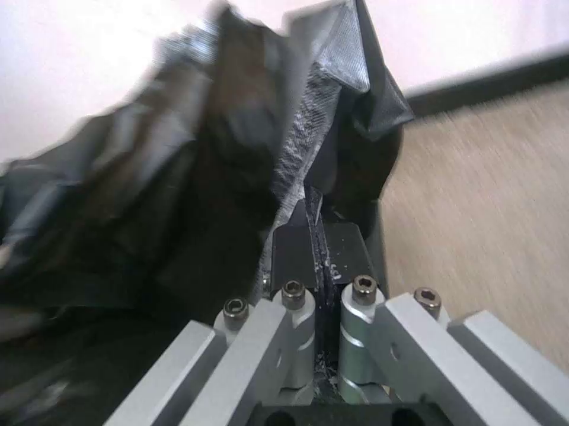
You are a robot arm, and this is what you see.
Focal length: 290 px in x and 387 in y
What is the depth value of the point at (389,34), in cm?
The camera is 39.2 centimetres from the point at (389,34).

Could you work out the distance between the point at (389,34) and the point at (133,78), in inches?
Around 18.2 inches, point to point.

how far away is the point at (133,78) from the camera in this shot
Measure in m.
It's about 0.544 metres away.

